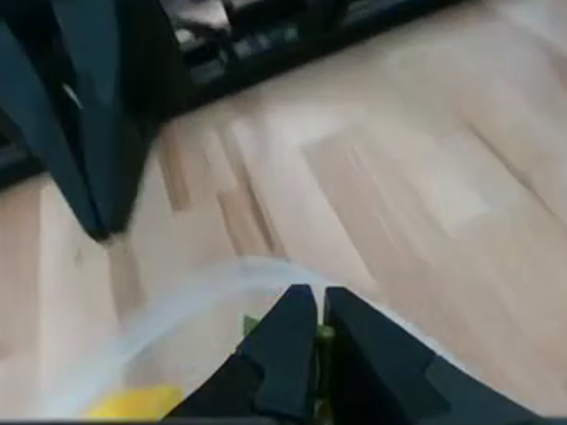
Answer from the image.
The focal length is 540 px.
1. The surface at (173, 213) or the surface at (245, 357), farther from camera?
the surface at (173, 213)
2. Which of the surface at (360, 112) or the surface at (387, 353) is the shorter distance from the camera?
the surface at (387, 353)
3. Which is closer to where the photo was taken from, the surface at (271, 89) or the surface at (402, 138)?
the surface at (402, 138)
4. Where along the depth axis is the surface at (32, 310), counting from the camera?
about 30.2 cm
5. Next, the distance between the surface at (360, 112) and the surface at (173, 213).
about 13.6 cm
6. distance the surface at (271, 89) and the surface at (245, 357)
about 33.7 cm
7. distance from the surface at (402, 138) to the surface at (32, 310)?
about 23.7 cm
